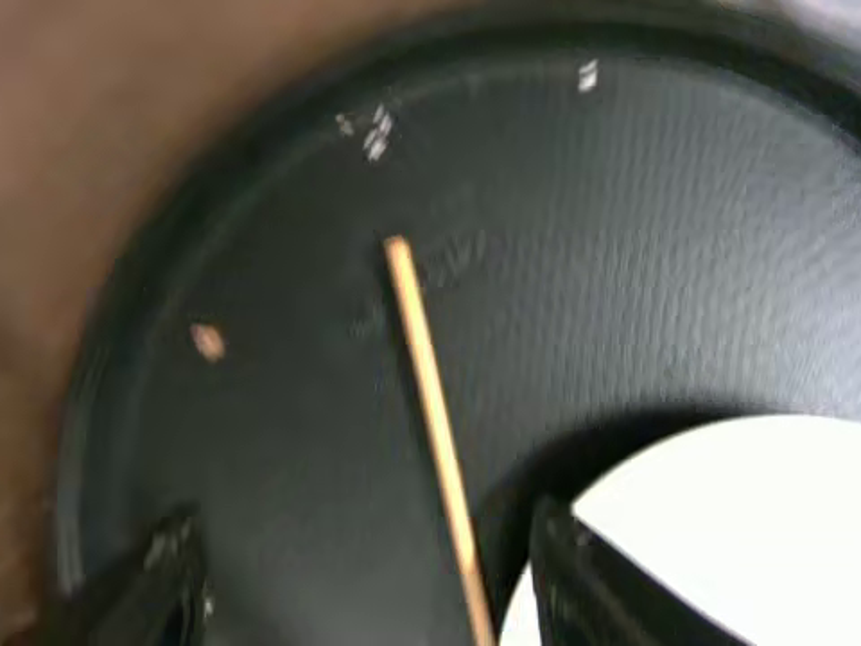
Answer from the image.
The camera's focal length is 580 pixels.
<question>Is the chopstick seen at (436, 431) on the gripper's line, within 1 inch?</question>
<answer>Nope.</answer>
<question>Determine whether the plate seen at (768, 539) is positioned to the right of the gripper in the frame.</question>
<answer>Yep.</answer>
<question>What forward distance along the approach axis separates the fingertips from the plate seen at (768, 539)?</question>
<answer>In the pointing direction, the distance still to close between the jaws and the plate seen at (768, 539) is 8.6 centimetres.</answer>
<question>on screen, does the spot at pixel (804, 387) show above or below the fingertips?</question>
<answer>The spot at pixel (804, 387) appears above the fingertips in the shot.</answer>
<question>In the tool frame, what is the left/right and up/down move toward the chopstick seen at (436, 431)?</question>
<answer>To center the chopstick seen at (436, 431) on the tool axis, the gripper moves 2.3 centimetres right and 5.7 centimetres down.</answer>
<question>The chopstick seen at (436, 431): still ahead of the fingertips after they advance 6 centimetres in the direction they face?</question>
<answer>Yep.</answer>
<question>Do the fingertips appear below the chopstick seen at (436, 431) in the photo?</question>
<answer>Yep.</answer>
